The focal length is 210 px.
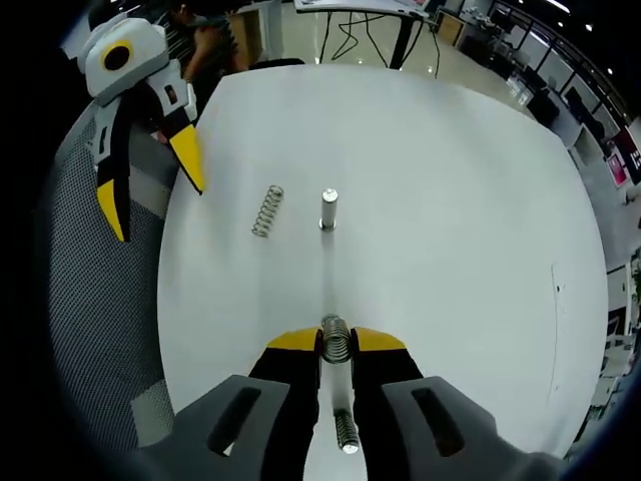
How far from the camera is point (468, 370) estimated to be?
159 mm

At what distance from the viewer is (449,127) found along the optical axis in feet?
0.901

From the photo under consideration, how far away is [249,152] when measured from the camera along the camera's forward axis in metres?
0.235

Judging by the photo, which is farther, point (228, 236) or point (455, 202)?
point (455, 202)

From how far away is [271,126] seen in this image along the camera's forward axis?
251mm

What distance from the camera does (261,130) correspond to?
0.248 m

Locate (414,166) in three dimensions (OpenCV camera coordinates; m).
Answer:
(0.106, -0.089, 0.239)

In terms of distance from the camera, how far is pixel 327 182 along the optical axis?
22.3cm

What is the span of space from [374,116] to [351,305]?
0.833ft

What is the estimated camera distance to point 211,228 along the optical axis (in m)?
0.200

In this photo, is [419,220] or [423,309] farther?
[419,220]

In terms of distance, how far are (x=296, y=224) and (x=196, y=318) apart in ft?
0.458

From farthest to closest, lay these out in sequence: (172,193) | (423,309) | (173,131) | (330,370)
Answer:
(172,193) > (423,309) > (330,370) > (173,131)

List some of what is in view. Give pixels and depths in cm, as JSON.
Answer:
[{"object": "spring", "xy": [338, 342], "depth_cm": 11.1}]

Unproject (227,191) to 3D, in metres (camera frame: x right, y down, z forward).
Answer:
(-0.113, -0.052, 0.215)

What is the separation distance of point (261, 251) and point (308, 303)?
0.217 feet

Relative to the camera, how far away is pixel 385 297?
0.610 ft

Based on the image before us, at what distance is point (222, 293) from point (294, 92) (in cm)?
30.7
